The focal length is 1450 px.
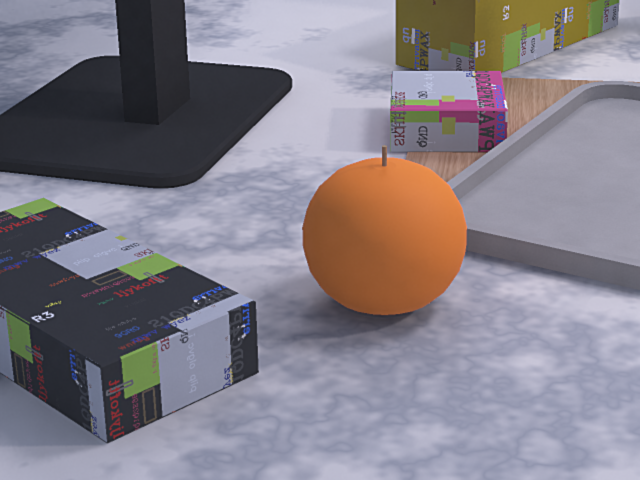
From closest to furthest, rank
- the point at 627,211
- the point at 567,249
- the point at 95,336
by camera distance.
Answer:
the point at 95,336 → the point at 567,249 → the point at 627,211

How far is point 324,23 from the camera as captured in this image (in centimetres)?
121.3

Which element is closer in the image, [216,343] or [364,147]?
[216,343]

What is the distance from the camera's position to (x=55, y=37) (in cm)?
119.0

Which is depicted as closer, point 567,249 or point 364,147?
point 567,249

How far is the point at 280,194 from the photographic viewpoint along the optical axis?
879 millimetres

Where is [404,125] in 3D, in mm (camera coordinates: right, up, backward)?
(54, 73, -928)

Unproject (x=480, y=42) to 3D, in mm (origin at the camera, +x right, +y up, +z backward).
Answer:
(116, 143, -1049)

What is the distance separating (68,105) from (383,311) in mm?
379

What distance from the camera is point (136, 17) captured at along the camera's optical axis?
93.8 centimetres

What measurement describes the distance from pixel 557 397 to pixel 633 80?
1.522 ft

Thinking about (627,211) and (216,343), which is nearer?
(216,343)

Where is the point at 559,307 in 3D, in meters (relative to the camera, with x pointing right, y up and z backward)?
(0.122, -0.034, -0.738)

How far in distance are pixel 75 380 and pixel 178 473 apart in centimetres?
6.4

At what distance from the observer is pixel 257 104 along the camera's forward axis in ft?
3.279

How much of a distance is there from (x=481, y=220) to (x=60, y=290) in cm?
26.3

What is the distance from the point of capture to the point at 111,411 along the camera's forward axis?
62.4cm

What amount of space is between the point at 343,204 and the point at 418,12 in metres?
0.406

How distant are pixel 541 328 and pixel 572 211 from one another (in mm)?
139

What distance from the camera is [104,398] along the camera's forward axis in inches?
24.36

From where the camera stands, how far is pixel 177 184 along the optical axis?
35.02 inches

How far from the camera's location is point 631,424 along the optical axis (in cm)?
63.5

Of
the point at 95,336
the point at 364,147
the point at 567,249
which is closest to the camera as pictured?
the point at 95,336
